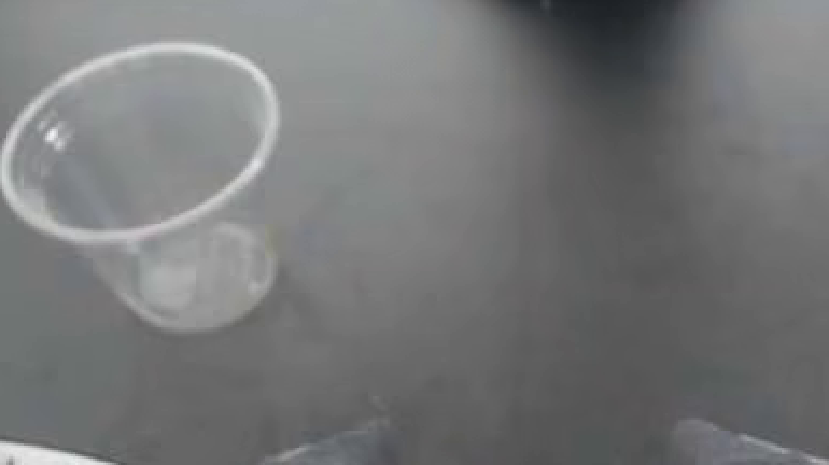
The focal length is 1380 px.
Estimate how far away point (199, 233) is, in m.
0.43
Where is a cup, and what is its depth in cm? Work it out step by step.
Location: (153, 181)
Endpoints: (135, 313), (142, 47)
Size in the image = √((142 - 135)² + (313 - 47)²) = 266 px
Physical size ≈ 9.1 cm
Depth = focal length × physical size / size in the image = 1380 × 9.1 / 266 = 47.2 cm
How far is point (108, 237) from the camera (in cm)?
42.1
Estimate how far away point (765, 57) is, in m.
0.54
